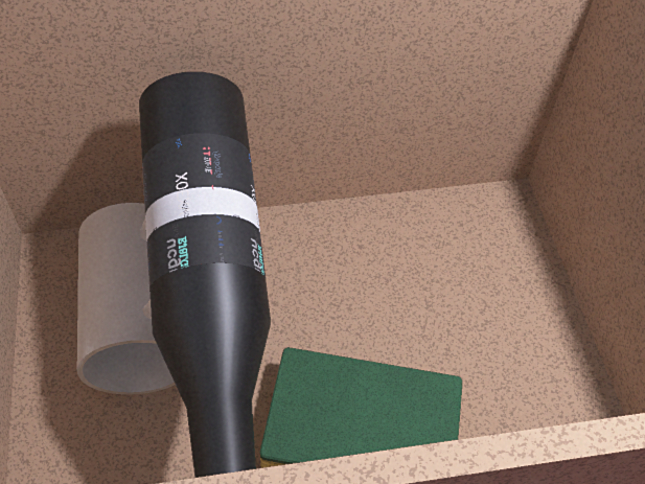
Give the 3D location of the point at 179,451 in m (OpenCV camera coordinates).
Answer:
(-0.086, 0.126, 0.478)

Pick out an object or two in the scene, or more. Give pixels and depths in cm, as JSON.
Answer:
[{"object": "mug", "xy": [117, 304], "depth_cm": 45.9}, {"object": "bottle", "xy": [205, 260], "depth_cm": 38.8}, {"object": "sponge", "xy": [354, 408], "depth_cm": 46.9}]

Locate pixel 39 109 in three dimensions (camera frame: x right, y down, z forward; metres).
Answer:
(-0.170, -0.080, 0.479)

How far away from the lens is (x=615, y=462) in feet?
0.878

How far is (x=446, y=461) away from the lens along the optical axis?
0.836 feet

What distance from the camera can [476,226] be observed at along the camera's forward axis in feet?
1.921

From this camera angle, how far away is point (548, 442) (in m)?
0.260

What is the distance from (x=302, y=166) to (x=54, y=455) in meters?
0.247

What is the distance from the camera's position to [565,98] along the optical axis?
0.536 metres

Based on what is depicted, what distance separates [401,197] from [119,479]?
0.925 feet

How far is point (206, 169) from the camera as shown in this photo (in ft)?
1.347

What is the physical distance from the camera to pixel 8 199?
0.538m

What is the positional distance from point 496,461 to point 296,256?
1.062 ft

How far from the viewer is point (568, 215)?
1.807 feet

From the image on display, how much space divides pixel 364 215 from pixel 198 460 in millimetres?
266
